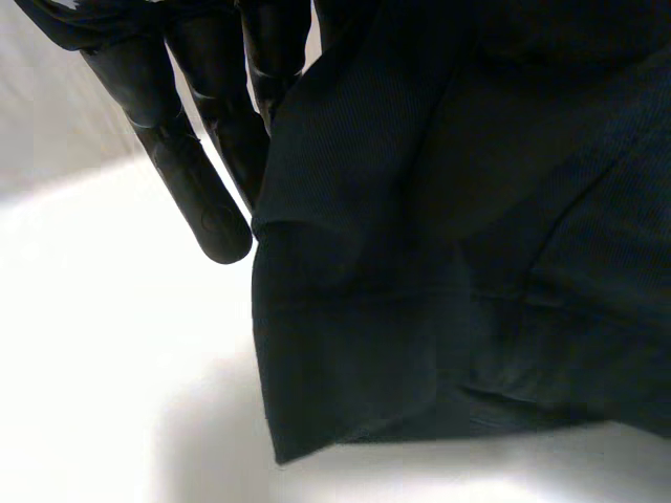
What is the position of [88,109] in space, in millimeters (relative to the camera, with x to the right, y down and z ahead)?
(-368, -217, 606)

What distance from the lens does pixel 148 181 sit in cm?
50.5

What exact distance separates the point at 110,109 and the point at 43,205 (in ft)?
0.651

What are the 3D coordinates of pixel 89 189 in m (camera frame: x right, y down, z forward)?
(-0.322, -0.086, 0.533)

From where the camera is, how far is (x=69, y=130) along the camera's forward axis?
0.601m

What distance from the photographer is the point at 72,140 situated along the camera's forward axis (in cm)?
60.7

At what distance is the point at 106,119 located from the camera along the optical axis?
2.049ft

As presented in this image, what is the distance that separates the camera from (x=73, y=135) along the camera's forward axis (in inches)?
23.87

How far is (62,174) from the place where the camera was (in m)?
0.612

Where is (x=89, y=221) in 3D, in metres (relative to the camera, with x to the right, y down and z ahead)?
(-0.257, -0.035, 0.425)

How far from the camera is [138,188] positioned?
491 mm

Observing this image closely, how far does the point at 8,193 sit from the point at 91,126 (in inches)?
5.85

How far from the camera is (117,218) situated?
0.418m

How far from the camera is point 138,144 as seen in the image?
66.2 centimetres
